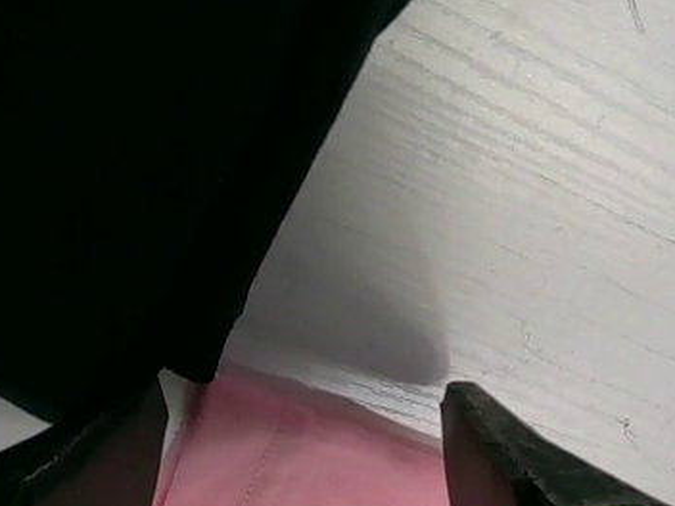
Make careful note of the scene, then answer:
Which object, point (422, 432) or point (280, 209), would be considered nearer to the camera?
point (280, 209)

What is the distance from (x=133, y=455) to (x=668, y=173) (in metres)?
0.113

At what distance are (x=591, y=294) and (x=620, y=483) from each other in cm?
6.9

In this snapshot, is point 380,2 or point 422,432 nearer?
point 380,2

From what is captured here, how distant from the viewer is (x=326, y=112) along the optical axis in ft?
0.380

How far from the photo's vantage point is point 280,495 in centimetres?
16.1

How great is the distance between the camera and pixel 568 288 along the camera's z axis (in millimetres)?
153

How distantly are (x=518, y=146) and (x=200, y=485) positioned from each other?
9.5 cm

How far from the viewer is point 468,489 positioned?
4.65 inches

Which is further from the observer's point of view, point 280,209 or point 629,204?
point 629,204

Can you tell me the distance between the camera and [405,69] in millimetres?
135

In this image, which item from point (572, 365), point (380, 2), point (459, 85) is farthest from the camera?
point (572, 365)

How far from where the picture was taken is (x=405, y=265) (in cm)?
14.7

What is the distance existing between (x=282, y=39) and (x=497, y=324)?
0.246 ft

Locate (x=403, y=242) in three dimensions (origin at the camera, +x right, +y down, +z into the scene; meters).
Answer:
(0.013, -0.002, 0.145)

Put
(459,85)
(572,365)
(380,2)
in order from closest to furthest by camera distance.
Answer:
(380,2) < (459,85) < (572,365)

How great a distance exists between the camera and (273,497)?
0.528 ft

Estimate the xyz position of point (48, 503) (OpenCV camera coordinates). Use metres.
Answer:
(-0.035, 0.030, 0.089)

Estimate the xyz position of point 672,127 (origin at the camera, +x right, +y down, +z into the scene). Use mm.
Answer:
(63, -24, 145)

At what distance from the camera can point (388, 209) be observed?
0.469 ft

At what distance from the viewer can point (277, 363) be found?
15.1 cm

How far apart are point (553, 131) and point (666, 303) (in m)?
0.046

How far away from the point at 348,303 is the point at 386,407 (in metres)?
0.025
